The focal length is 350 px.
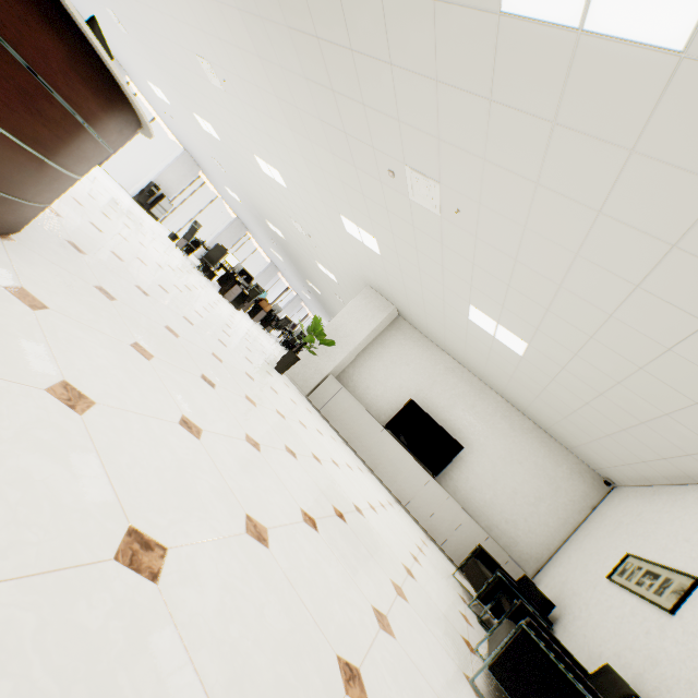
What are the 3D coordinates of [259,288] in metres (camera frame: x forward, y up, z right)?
(12.92, 2.24, -3.33)

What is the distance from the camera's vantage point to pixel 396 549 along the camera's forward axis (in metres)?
3.79

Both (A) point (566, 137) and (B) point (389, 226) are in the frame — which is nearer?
(A) point (566, 137)

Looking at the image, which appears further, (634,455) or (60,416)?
(634,455)

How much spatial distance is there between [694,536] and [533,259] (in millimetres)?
3216

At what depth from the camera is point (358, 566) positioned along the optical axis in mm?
2520

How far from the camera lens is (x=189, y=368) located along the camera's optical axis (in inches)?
118

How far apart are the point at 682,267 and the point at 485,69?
6.15ft

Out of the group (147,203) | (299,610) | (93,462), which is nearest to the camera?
(93,462)

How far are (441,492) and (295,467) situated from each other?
4280 millimetres

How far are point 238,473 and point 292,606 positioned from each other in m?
0.83

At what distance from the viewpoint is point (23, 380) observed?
131 cm

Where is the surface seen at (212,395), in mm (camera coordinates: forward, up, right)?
(2912, -387, -1142)

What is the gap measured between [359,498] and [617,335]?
3.26m

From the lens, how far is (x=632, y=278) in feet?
8.87

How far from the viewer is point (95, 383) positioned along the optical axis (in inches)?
66.1

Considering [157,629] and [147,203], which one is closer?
[157,629]

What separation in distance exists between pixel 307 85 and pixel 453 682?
18.8 feet

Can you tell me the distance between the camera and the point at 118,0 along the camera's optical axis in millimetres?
6988

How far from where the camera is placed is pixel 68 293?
2225 millimetres

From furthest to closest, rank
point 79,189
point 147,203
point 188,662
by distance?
point 147,203, point 79,189, point 188,662

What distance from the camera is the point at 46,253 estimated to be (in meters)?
2.46

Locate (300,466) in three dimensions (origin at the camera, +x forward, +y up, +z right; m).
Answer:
(3.35, -1.13, -0.47)
